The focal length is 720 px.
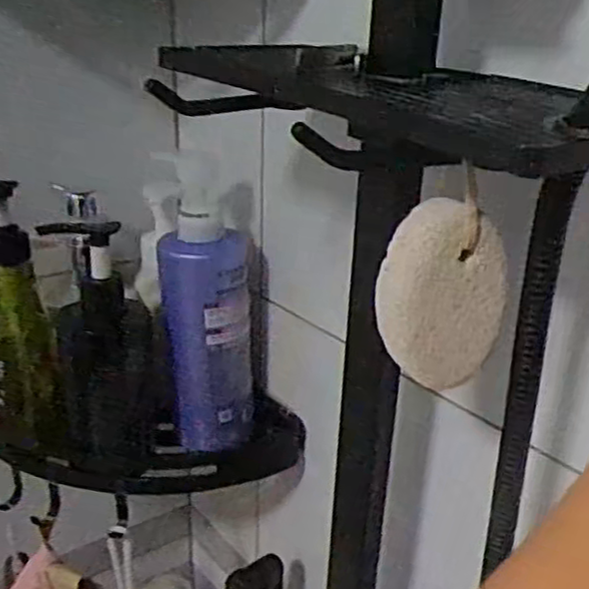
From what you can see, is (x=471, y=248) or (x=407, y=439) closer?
(x=471, y=248)

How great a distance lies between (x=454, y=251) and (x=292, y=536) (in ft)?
1.391

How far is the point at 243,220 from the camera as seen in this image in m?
0.577

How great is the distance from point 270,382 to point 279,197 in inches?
6.21

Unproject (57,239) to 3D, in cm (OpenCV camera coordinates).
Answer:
(-17.1, -3.9, 52.7)

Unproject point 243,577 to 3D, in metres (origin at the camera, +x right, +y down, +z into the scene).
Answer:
(-0.042, 0.234, 0.591)

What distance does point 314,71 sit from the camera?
0.341 m

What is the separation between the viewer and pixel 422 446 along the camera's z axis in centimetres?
45.9

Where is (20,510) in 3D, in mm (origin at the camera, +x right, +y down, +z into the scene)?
(-207, 163, 545)

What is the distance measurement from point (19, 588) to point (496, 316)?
0.438 m

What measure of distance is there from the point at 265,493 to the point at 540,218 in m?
0.467

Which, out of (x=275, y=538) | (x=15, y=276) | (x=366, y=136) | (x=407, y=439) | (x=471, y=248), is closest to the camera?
(x=471, y=248)

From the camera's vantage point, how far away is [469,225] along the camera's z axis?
11.61 inches

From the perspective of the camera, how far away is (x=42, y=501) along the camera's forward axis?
55.2cm

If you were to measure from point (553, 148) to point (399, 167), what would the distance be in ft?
0.360

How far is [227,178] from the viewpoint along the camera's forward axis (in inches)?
21.89

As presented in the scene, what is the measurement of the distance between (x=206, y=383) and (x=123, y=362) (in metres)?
0.068

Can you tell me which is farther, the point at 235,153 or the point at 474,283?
the point at 235,153

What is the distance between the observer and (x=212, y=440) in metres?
0.605

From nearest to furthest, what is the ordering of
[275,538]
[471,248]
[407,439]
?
[471,248] → [407,439] → [275,538]

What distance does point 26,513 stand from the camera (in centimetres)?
54.5

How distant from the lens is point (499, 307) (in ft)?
1.047

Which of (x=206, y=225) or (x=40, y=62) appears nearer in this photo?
(x=40, y=62)
